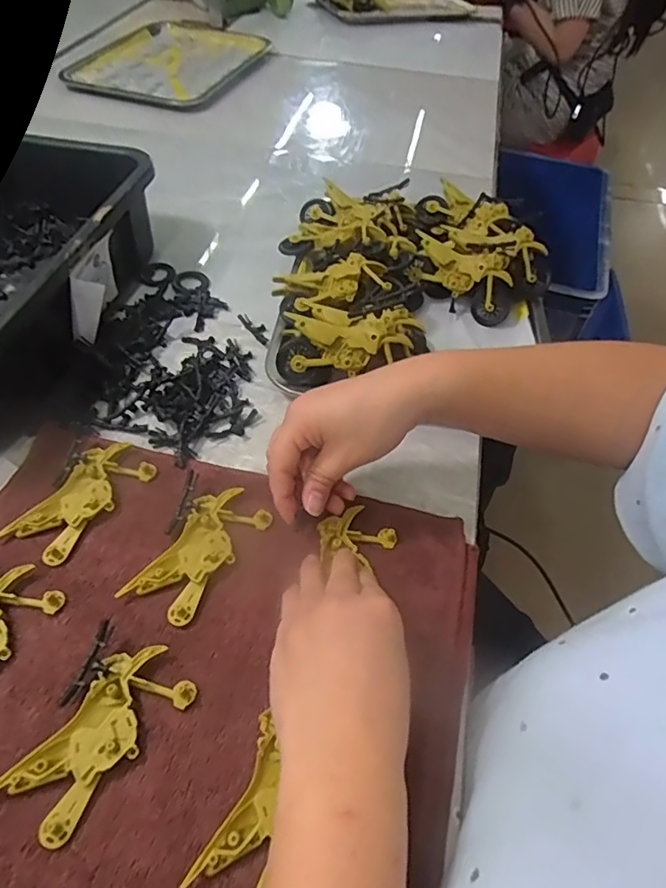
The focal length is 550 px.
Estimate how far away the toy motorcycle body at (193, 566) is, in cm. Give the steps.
Edge pixels: (264, 509), (168, 623)
Actual size ≈ 10.3 cm
Size in the image = √((264 − 168)² + (623 − 509)²) = 149 px
Distance from the camera = focal length × actual size / size in the image = 550 × 10.3 / 149 = 38.0 cm
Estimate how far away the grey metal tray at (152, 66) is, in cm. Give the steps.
Edge pixels: (60, 78), (270, 42)
Actual size ≈ 38.5 cm
Size in the image = √((270 − 60)² + (78 − 42)²) = 213 px
Distance from the camera = focal length × actual size / size in the image = 550 × 38.5 / 213 = 99.4 cm
